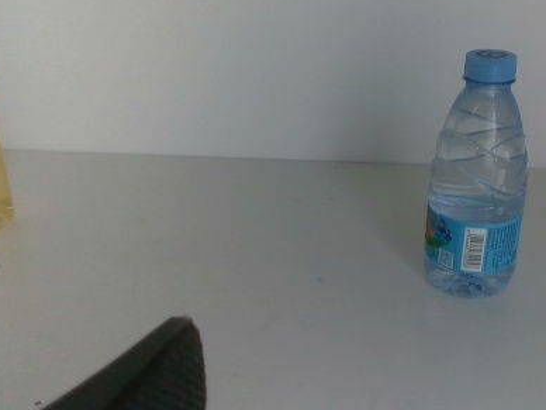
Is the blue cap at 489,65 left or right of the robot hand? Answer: right
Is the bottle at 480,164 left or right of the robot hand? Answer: right
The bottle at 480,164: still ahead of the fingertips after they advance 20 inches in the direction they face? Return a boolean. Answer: false
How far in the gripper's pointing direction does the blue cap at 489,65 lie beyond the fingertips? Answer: around 28.6 centimetres
